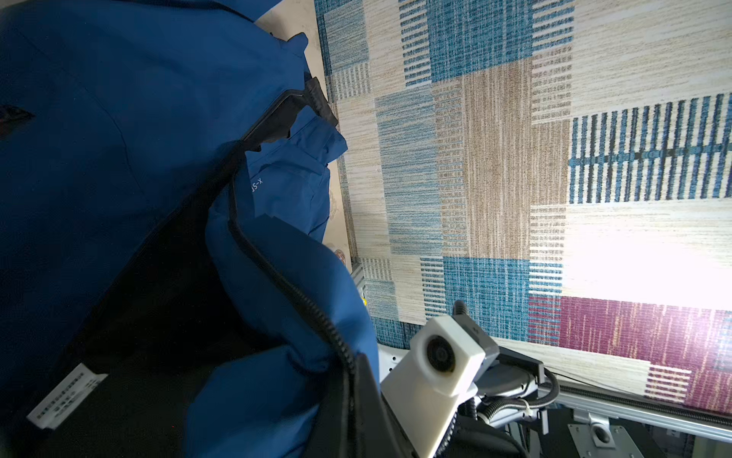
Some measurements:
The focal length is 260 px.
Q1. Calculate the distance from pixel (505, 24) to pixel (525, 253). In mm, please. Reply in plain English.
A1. 451 millimetres or so.

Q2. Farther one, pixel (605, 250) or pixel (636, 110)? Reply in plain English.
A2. Farther: pixel (605, 250)

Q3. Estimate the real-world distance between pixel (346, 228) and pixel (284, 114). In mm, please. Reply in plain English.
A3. It comes to 429 millimetres.

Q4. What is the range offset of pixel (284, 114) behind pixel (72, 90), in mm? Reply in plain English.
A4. 216 millimetres behind.

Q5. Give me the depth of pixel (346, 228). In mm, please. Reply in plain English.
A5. About 791 millimetres.

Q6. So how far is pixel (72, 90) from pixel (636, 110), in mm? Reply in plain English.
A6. Around 769 millimetres.

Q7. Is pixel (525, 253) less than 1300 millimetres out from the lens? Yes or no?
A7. Yes

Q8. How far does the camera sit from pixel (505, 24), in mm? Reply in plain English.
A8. Roughly 507 millimetres from the viewpoint.

